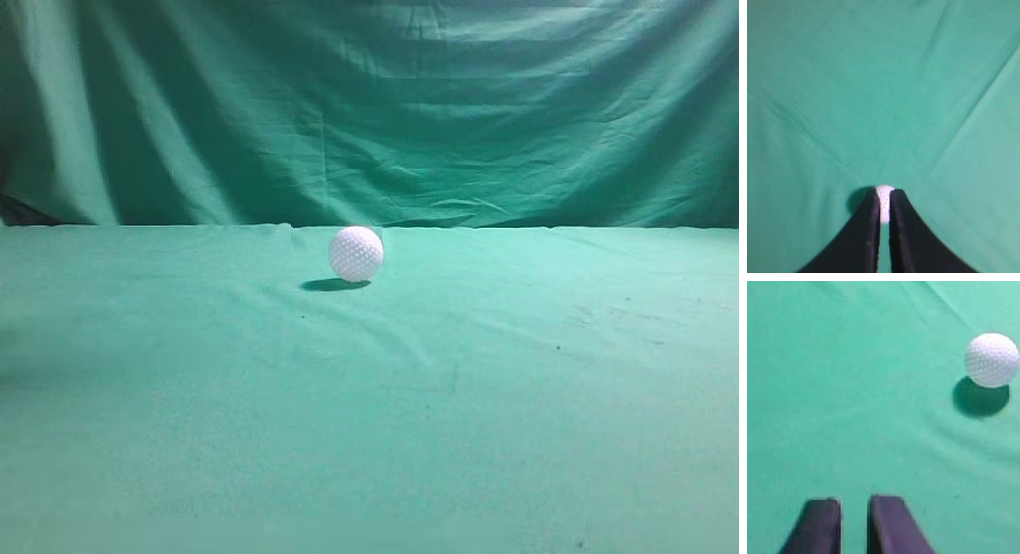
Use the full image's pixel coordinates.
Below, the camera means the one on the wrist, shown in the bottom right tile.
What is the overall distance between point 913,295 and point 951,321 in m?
0.05

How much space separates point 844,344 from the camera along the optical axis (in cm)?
55.1

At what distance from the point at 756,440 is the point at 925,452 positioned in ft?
0.38

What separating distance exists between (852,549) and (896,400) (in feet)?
0.44

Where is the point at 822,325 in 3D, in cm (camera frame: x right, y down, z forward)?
(-5.2, -7.8, 56.9)

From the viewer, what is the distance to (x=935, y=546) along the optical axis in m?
0.41

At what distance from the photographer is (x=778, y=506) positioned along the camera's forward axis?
42.7cm

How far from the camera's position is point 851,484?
1.448 feet

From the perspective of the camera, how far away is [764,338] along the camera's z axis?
556mm

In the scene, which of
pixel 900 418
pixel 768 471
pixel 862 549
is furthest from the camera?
pixel 900 418

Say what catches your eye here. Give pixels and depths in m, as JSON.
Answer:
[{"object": "ball", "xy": [994, 360], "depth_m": 0.482}]

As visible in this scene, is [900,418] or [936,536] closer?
[936,536]

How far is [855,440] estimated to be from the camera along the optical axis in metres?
0.47

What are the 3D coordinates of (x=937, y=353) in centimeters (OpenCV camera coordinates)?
(4.3, -5.1, 54.3)

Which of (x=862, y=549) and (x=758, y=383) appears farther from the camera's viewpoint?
(x=758, y=383)

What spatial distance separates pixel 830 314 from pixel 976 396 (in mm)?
155

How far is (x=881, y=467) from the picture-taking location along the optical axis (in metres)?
0.45

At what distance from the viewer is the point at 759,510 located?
0.42 metres
